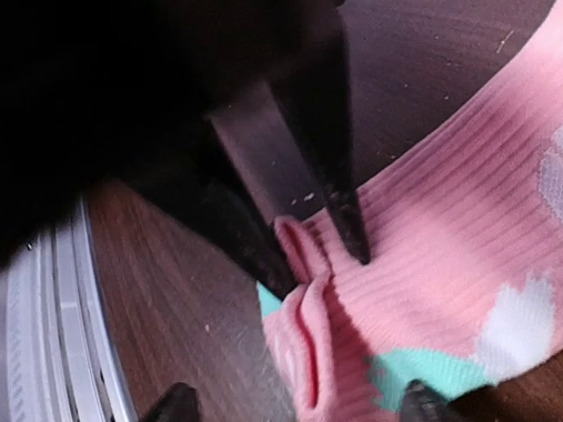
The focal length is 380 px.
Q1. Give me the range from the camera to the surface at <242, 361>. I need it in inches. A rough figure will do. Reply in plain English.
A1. The depth is 5 inches.

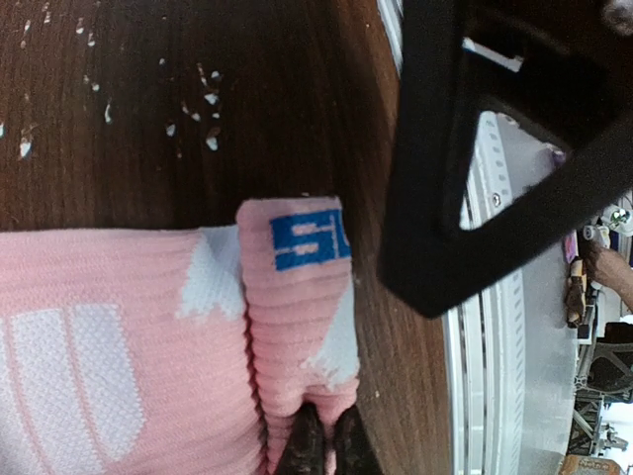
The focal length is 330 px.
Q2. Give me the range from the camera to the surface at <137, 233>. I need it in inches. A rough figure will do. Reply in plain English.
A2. The depth is 3 inches.

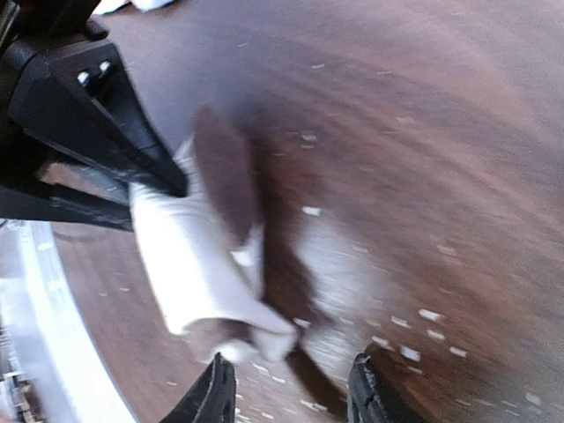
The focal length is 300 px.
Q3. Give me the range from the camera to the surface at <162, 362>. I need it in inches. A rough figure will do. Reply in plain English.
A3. The depth is 6 inches.

